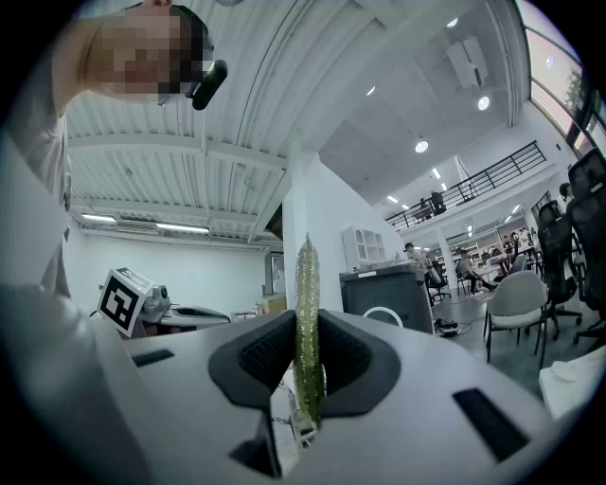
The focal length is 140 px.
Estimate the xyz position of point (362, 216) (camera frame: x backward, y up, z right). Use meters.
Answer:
(-3.065, 0.548, 1.264)

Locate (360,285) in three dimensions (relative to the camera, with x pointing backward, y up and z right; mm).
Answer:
(-963, -320, 389)

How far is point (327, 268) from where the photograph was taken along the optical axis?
1.01 meters

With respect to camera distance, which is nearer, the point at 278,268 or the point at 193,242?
the point at 278,268

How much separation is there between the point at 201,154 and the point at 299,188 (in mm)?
1220

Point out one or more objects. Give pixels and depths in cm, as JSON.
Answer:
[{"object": "scrubber", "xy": [308, 332], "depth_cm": 9.0}]

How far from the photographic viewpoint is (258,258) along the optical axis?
409.1cm

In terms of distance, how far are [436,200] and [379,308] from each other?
5.98 metres

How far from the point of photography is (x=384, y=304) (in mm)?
803

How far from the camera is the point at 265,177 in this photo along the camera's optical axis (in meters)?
2.08

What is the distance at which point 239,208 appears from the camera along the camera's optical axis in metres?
2.80

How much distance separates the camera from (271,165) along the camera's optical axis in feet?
5.35

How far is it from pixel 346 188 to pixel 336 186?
320mm

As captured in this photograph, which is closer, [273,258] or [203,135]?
[203,135]

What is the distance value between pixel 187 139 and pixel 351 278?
7.073 ft

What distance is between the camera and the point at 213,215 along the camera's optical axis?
2657mm

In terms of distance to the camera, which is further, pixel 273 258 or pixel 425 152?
pixel 425 152

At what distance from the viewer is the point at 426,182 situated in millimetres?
4385
